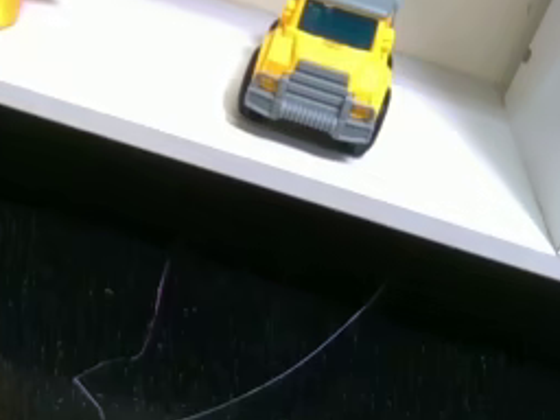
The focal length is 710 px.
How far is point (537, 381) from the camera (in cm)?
37.3
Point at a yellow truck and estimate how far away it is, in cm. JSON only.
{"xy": [318, 82], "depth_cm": 29.2}
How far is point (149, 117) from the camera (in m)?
0.307
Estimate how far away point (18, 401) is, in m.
0.284
